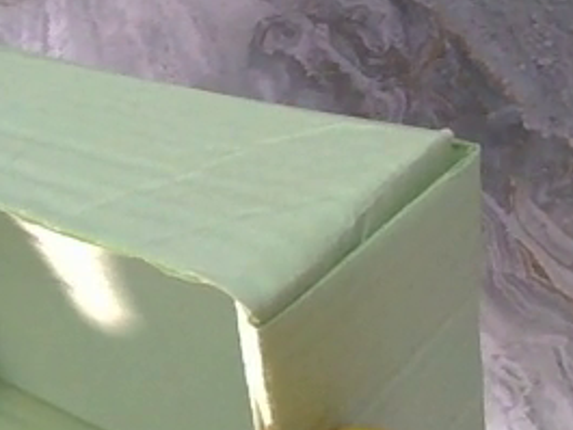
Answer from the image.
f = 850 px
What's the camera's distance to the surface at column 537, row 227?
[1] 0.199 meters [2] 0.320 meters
2
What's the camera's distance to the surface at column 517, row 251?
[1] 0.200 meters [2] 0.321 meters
2
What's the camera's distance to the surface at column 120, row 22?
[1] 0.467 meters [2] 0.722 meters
1
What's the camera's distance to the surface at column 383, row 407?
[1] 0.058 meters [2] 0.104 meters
2
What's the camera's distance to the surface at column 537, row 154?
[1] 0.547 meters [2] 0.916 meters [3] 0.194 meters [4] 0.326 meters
4
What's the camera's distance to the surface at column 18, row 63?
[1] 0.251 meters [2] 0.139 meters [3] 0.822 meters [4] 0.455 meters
2
